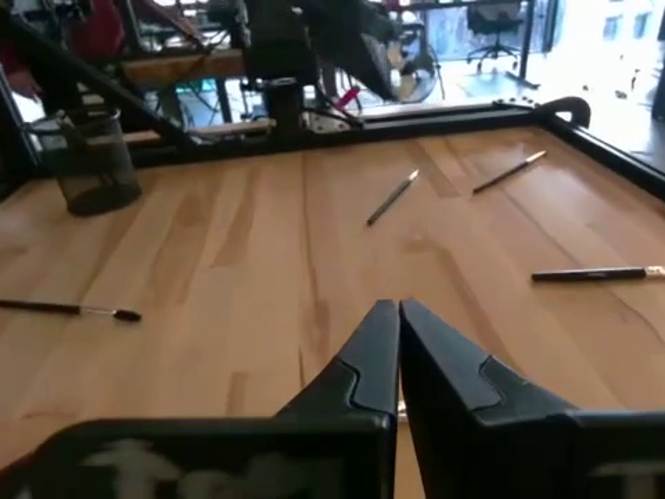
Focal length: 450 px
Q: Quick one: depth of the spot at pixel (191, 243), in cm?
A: 44.5
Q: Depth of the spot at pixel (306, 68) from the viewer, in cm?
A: 58.7
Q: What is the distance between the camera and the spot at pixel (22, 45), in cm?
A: 56.1
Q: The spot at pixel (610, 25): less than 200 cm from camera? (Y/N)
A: N
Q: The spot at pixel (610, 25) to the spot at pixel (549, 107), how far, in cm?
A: 438.6
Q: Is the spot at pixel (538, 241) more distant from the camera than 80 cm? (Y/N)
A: N
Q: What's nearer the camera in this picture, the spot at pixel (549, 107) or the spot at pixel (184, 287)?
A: spot at pixel (184, 287)
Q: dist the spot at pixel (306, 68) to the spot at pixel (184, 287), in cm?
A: 34.7
